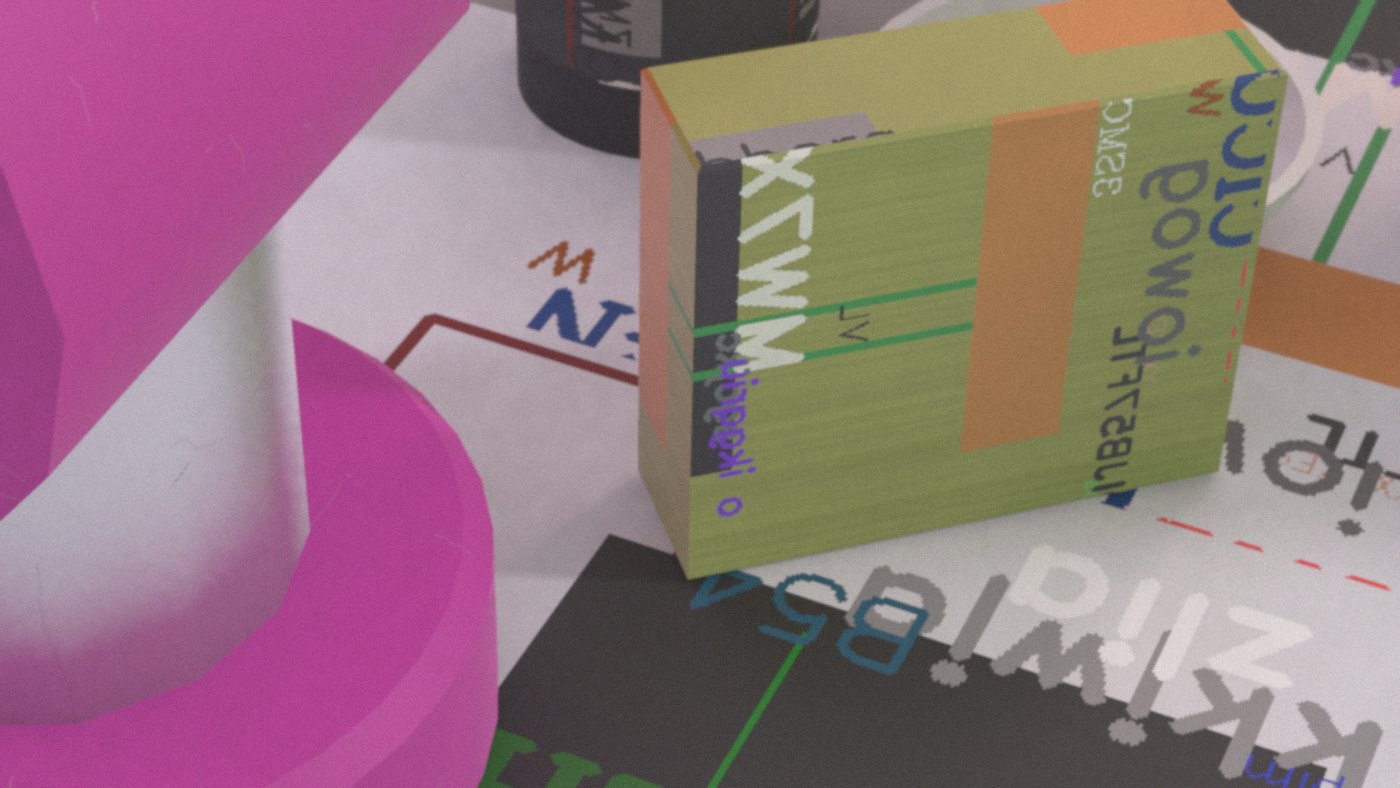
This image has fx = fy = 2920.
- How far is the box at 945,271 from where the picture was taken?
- 41.8 centimeters.
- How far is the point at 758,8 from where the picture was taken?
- 51.1 centimeters.
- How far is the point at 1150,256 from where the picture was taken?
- 42.8 centimeters.
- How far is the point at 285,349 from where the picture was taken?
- 37.3 centimeters.
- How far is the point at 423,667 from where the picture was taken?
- 37.9 centimeters.
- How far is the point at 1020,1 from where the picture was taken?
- 53.3 centimeters.
